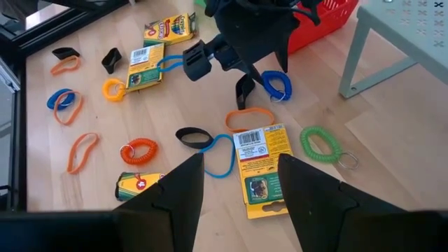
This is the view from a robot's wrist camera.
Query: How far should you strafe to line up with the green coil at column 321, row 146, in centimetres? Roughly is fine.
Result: 12 cm to the right
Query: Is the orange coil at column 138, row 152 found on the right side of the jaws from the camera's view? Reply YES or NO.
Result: NO
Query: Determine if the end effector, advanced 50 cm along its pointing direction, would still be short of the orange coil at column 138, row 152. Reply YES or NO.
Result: NO
